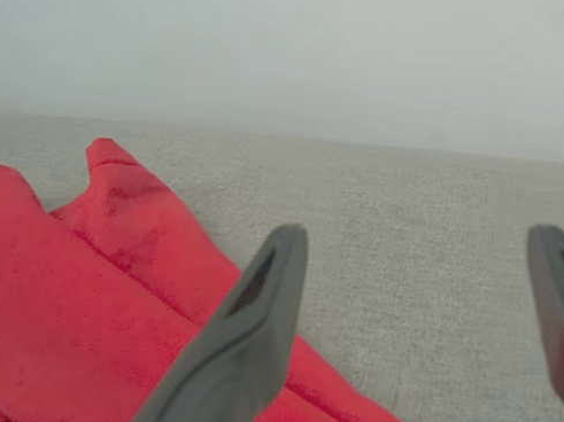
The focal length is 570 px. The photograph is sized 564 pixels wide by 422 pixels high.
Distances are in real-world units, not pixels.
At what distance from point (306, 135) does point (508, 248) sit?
393 millimetres

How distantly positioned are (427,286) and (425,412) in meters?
0.080

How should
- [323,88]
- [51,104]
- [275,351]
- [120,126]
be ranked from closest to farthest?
[275,351] → [120,126] → [323,88] → [51,104]

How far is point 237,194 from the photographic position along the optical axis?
0.406 metres

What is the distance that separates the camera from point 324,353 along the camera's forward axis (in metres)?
0.282

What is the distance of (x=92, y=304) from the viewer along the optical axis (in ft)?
1.008

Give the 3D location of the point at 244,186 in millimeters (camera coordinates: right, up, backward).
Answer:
(-25, 18, -417)

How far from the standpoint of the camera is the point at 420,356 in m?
0.272

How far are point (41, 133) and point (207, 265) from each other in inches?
11.06

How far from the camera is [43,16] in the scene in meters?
0.717

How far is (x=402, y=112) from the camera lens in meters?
0.627

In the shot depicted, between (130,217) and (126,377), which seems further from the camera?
(130,217)

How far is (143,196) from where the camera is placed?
36.8cm

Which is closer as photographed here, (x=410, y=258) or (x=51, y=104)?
(x=410, y=258)

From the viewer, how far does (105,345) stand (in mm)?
286

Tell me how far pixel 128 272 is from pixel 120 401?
0.092 m

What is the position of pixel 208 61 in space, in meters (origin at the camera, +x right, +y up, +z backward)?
(-0.080, 0.171, -0.676)

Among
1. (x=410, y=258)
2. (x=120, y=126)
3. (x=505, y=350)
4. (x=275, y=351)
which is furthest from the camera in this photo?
(x=120, y=126)

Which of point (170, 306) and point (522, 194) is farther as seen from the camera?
point (522, 194)

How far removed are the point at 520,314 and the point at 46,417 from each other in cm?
22.2

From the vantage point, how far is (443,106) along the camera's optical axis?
60.4 cm

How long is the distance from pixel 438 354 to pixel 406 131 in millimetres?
407

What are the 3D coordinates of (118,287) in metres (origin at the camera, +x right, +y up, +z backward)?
(-0.080, -0.039, -0.312)
